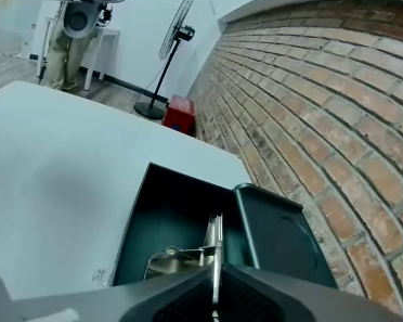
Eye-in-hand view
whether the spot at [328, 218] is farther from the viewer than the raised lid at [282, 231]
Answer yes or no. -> yes
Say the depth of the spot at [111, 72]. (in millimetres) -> About 2232 mm.
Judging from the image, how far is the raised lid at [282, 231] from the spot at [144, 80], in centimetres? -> That's roughly 267.3 cm.
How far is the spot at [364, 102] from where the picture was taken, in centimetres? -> That's 27.5 cm.
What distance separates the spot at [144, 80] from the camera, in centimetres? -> It's 233.0 cm away.
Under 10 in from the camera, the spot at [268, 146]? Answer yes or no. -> no
